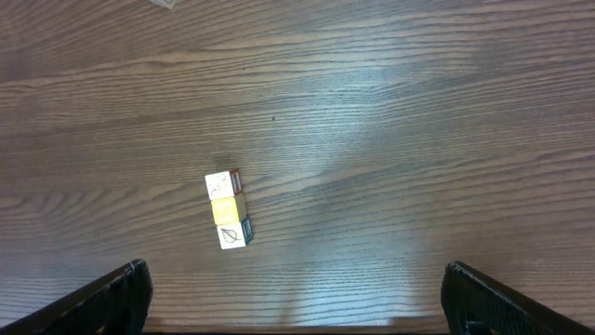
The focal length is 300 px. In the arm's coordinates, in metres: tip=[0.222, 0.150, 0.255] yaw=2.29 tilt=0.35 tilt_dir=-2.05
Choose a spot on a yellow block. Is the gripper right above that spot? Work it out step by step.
Yellow block: pixel (228, 206)
Going straight down, the gripper lands at: (326, 172)
Offset right in the image ~ -0.111 m
Offset up in the image ~ -0.039 m
Image right, in the arm's axes = (cos(yaw), sin(yaw)) = (cos(2.29), sin(2.29)) = (-0.659, 0.752)
Image up, in the arm's axes = (-sin(yaw), cos(yaw)) = (-0.752, -0.659)
Move = offset right * image right + offset up * image up = -0.111 * (-0.659, 0.752) + (-0.039) * (-0.752, -0.659) = (0.102, -0.058) m
New position = tip + move = (0.222, 0.150) + (0.102, -0.058) = (0.324, 0.092) m
Distance to move = sqrt(0.102**2 + (-0.058)**2) = 0.117 m
Lined up (within 0.02 m)? 0.117 >= 0.02, so no
